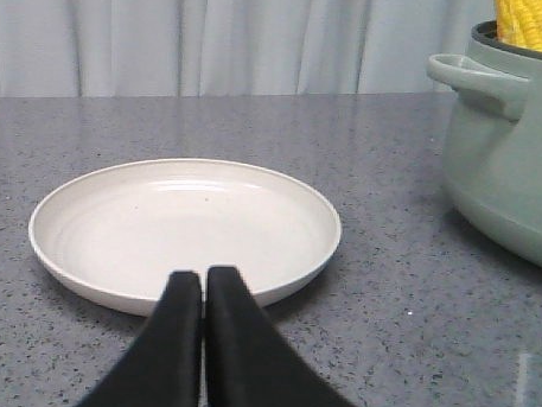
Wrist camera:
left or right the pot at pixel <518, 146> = right
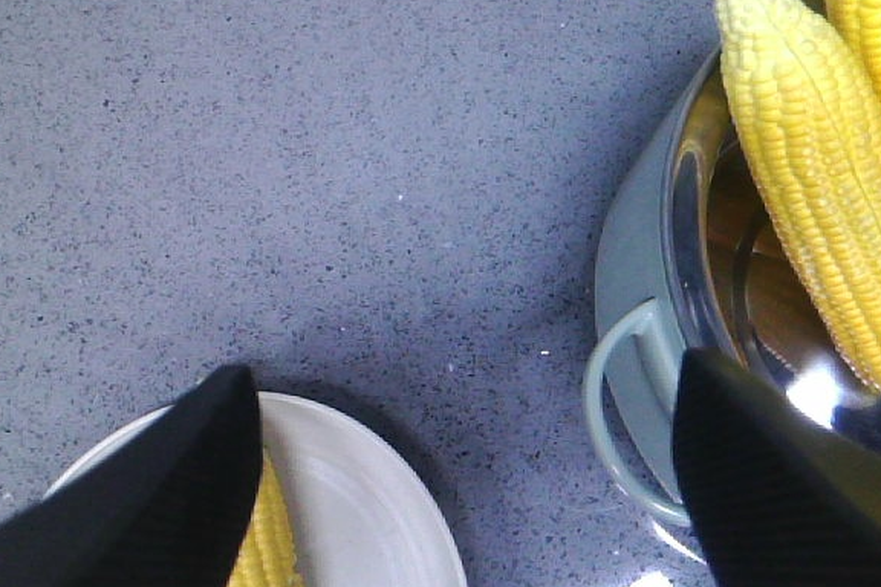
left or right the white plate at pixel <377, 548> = left
